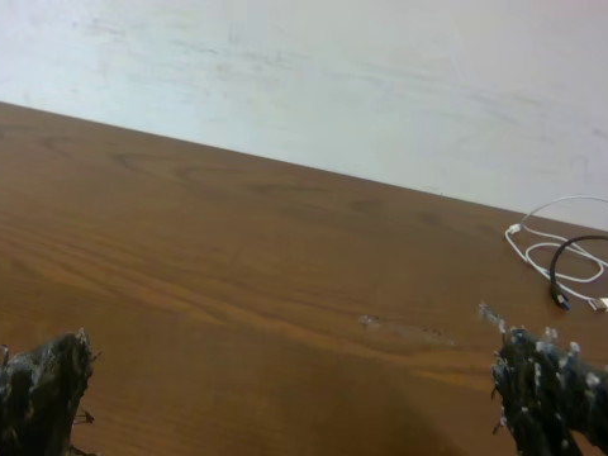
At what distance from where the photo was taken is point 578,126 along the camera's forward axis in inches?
21.44

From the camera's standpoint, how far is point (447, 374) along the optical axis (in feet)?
1.073

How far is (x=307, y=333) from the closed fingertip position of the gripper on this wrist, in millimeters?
248

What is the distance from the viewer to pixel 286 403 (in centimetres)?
28.0

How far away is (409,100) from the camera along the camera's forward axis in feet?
1.836

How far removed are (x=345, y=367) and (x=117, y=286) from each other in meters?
0.201

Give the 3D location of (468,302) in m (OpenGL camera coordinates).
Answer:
(0.160, -0.073, -0.411)

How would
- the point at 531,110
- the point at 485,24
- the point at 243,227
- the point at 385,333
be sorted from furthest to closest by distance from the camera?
the point at 531,110
the point at 485,24
the point at 243,227
the point at 385,333

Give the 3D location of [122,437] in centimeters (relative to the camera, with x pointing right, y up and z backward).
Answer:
(-10.9, -12.6, -24.0)

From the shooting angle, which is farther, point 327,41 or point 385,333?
point 327,41

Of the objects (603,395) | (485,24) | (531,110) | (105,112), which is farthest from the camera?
(105,112)

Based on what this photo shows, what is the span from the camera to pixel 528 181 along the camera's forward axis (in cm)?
58.9

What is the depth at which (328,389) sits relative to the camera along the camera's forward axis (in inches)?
11.62

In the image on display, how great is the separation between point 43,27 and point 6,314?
489 mm

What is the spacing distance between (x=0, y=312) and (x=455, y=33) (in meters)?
0.559

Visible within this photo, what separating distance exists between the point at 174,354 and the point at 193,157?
35.8cm

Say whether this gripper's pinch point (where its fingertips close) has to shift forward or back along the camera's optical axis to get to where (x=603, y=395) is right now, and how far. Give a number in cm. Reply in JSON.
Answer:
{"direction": "back", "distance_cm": 2.2}

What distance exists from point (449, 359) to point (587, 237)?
0.371 meters

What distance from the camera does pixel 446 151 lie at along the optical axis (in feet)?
1.923

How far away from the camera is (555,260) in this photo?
19.87 inches

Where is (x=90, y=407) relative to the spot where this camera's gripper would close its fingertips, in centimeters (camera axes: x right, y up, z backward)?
(-12.9, -7.8, -15.6)

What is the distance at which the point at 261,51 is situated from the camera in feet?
1.825

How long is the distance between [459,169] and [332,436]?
0.444m

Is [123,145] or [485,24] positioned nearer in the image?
[485,24]

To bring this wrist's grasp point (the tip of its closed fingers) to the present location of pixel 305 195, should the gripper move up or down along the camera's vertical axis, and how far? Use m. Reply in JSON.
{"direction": "up", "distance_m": 0.077}

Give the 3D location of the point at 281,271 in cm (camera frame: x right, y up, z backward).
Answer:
(-2.2, -4.3, -40.2)

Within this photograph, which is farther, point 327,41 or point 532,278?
point 327,41
